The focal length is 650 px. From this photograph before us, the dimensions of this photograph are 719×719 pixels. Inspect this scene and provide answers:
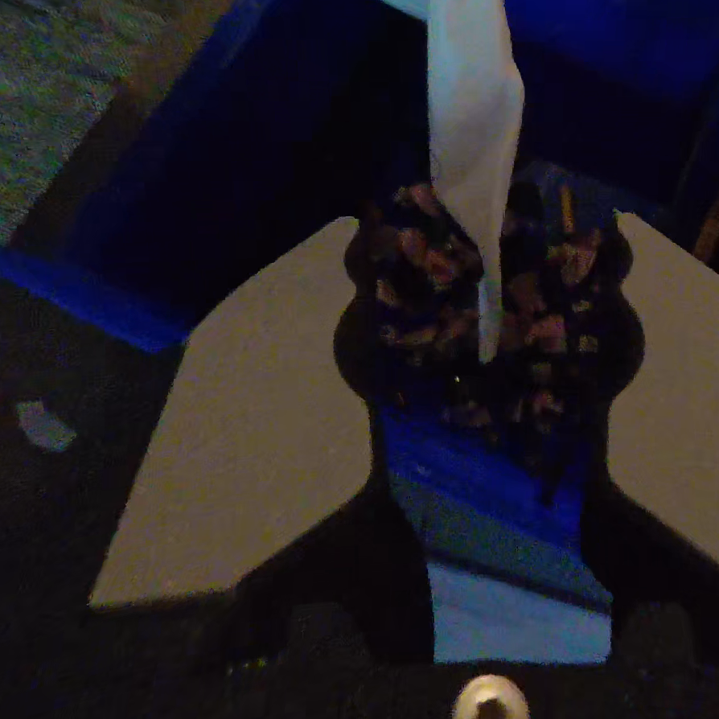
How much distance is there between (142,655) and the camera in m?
0.066

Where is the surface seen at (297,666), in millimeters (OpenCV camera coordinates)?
(-4, 24, 59)

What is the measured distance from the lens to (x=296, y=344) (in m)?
0.096

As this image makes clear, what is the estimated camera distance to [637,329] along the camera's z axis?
0.288 ft

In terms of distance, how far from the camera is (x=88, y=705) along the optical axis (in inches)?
2.52

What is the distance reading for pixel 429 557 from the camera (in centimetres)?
25.9

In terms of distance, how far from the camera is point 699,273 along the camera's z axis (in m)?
0.095

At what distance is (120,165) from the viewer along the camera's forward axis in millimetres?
267

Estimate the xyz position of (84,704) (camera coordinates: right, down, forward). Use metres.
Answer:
(-0.021, 0.027, 0.064)

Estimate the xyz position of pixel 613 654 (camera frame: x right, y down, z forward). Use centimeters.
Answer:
(2.3, 2.5, 5.7)

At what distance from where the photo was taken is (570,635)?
243 millimetres

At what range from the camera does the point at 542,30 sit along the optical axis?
0.272 m
